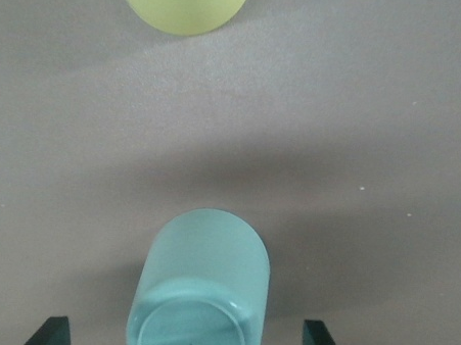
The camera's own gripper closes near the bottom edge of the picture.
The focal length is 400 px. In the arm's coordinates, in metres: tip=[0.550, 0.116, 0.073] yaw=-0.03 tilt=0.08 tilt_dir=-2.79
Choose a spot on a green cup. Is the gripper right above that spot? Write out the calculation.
Green cup: pixel (198, 306)
Where the gripper would land: (190, 329)
Offset right in the picture ≈ 0.005 m
Offset up in the picture ≈ 0.013 m
Picture right, in the arm's axes = (cos(yaw), sin(yaw)) = (cos(-0.03), sin(-0.03)) = (1.000, -0.030)
Picture up, in the arm's axes = (-sin(yaw), cos(yaw)) = (0.030, 1.000)
Move = offset right × picture right + offset up × picture up = 0.005 × (1.000, -0.030) + 0.013 × (0.030, 1.000) = (0.005, 0.013) m
Target = tip + move = (0.550, 0.116) + (0.005, 0.013) = (0.555, 0.129) m
Length of the move = √(0.005² + 0.013²) = 0.014 m
Lined up (within 0.02 m)? 0.014 < 0.02, so yes
